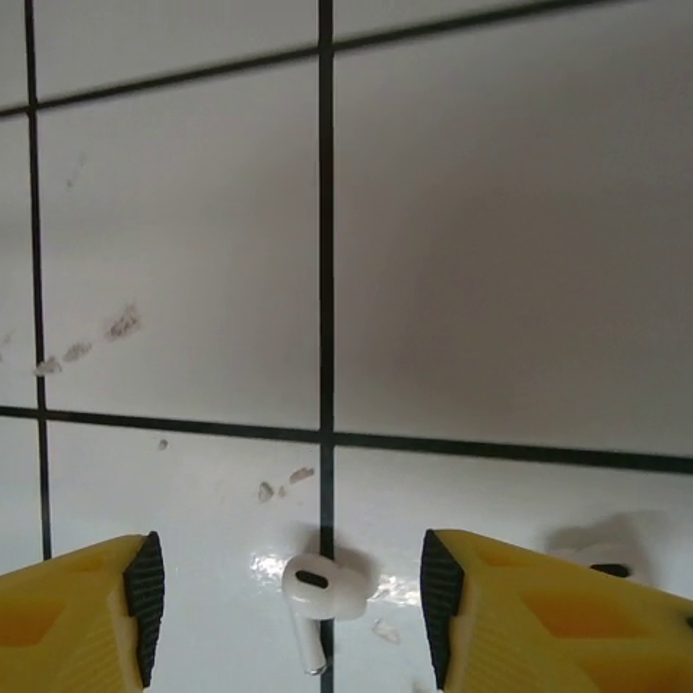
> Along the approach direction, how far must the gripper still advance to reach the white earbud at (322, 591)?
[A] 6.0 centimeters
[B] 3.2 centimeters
B
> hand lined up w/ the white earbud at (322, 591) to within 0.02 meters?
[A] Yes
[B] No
B
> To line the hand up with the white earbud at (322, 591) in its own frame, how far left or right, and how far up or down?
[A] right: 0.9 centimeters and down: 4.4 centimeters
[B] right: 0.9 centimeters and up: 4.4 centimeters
A
